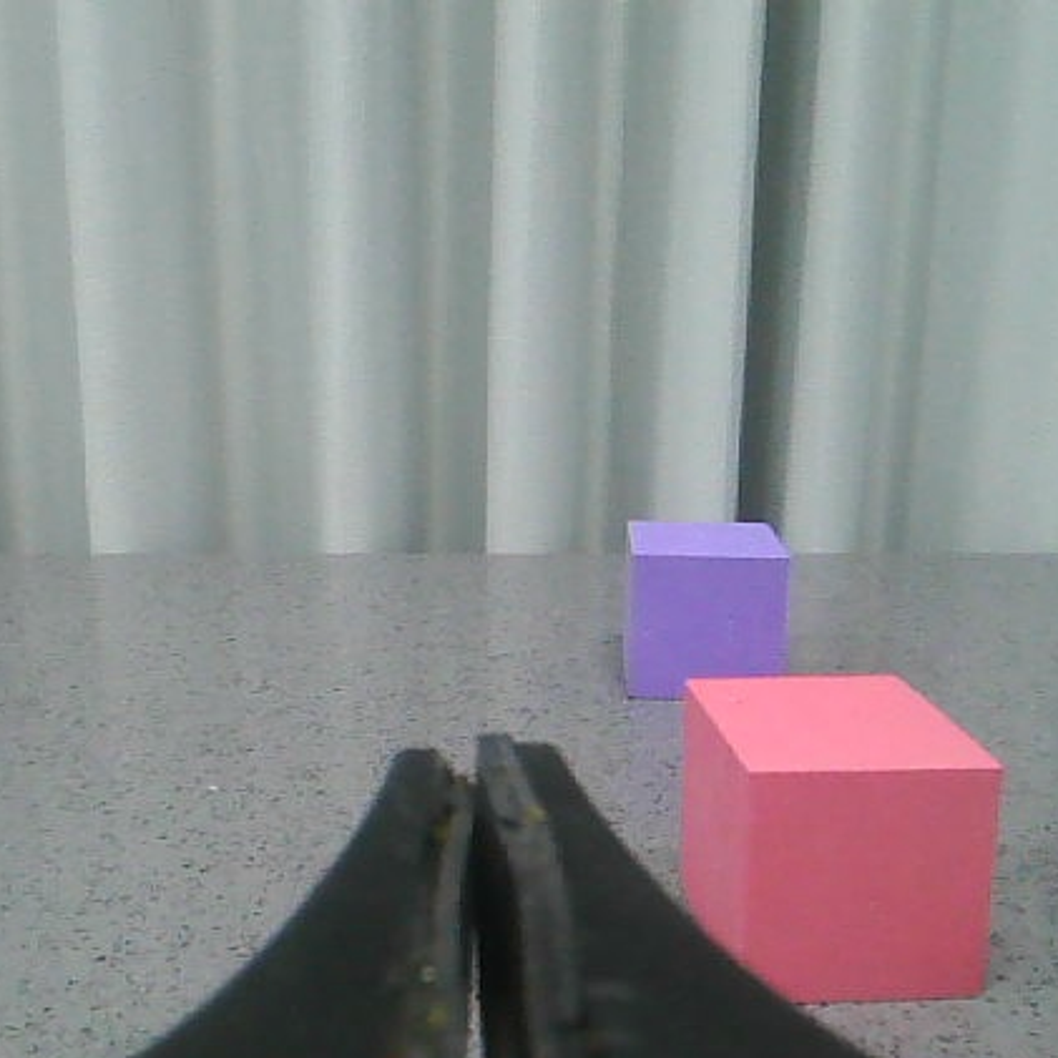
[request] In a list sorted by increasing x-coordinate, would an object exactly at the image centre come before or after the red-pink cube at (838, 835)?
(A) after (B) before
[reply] B
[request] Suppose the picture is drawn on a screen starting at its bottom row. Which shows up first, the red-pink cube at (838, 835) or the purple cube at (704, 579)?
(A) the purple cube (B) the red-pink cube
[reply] B
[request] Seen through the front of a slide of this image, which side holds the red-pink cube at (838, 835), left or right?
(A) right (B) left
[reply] A
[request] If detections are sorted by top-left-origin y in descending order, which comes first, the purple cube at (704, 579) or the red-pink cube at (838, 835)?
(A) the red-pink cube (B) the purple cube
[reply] A
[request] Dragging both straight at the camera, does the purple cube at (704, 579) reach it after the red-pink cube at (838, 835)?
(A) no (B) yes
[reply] B
